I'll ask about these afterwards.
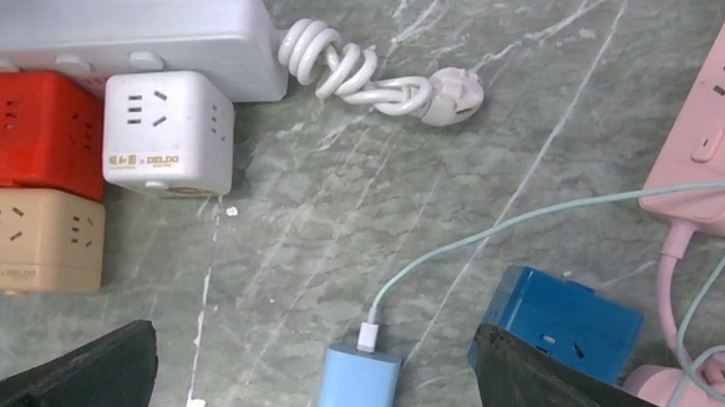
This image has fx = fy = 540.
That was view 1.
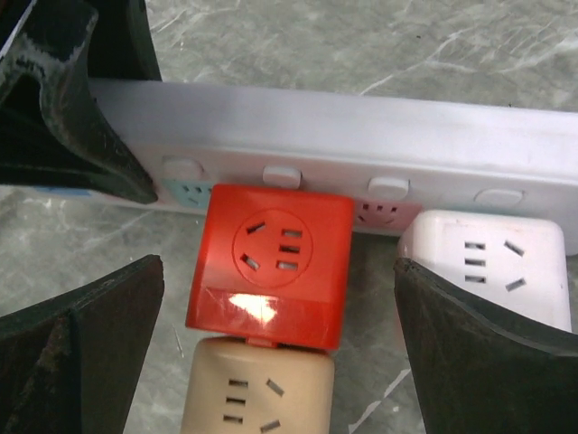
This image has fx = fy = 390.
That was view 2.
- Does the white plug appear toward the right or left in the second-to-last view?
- left
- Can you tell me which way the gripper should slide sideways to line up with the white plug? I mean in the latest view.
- right
